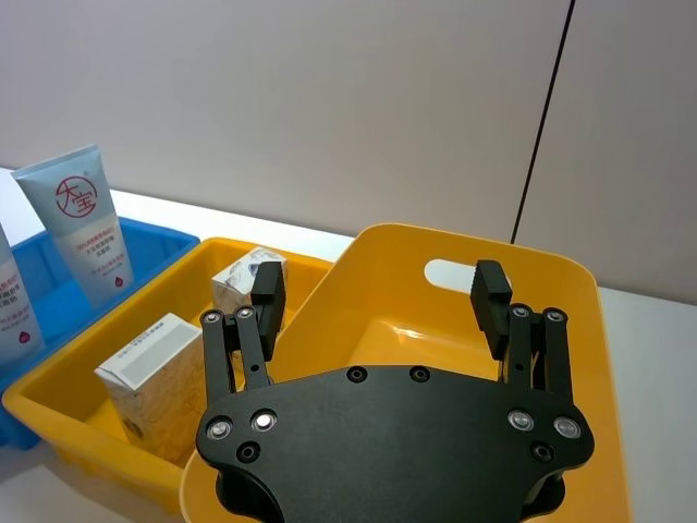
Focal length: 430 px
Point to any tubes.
(82,223)
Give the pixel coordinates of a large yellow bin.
(457,245)
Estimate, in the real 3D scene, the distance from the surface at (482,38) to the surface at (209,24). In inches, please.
12.5in
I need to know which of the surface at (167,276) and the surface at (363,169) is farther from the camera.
the surface at (363,169)
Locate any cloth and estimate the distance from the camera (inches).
This photo doesn't show any cloth.
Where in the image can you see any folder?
I don't see the folder anywhere in the frame.
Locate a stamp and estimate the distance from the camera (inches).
I'd need a view that shows the stamp, and this one doesn't.
